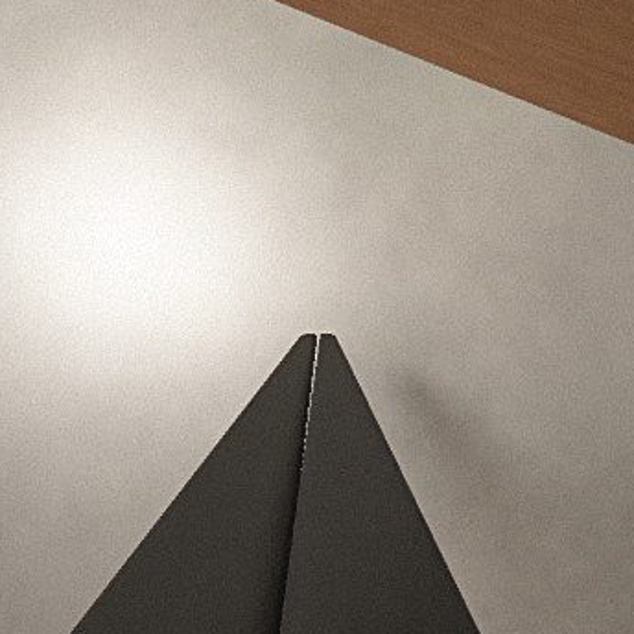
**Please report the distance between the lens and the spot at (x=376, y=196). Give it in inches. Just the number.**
6.6

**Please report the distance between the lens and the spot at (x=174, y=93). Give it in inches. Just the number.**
6.9

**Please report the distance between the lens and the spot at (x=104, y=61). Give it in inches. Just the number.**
7.1

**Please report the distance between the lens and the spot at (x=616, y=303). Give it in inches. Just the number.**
6.3

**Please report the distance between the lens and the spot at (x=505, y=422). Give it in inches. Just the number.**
6.3

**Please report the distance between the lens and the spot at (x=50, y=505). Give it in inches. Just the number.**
6.7

